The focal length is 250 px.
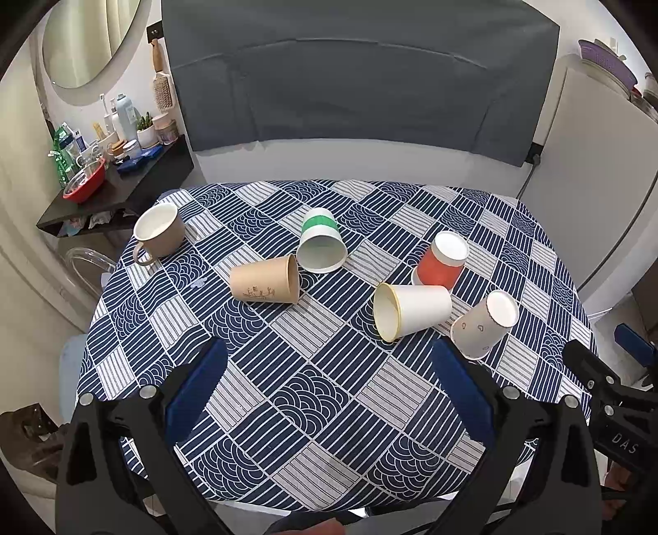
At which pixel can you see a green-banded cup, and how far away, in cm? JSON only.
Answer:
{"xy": [321, 243], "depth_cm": 36.2}

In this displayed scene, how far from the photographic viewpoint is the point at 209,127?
0.618 meters

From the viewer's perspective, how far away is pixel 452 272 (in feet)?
1.023

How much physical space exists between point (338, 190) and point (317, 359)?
0.351m

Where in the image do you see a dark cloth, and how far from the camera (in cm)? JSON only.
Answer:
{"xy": [358, 78], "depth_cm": 51.4}

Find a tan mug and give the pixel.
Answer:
[158, 233]

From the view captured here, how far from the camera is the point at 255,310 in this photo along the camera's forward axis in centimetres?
34.4

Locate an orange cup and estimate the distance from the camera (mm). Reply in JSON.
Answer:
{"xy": [442, 261], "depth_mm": 306}

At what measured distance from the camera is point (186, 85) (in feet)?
1.625

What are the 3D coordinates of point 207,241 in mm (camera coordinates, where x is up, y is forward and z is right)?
(50, 427, -222)

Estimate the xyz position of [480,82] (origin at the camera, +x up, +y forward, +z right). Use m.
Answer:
(0.520, 0.465, 0.429)

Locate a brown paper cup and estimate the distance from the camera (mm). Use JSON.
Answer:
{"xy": [265, 280], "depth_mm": 311}

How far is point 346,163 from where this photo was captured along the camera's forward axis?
742mm

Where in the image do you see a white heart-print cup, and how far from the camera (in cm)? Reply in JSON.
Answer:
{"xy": [485, 325], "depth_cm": 25.3}

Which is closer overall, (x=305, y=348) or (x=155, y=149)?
(x=305, y=348)

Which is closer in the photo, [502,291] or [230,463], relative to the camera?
[230,463]

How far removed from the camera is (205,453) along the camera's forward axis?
21.7 centimetres

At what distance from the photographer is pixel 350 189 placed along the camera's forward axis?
1.703 ft

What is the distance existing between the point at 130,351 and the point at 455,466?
0.483 m

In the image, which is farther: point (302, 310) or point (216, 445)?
point (302, 310)

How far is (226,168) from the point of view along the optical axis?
2.454 feet

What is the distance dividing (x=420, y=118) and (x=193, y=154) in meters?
0.723

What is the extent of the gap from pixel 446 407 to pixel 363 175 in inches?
27.73
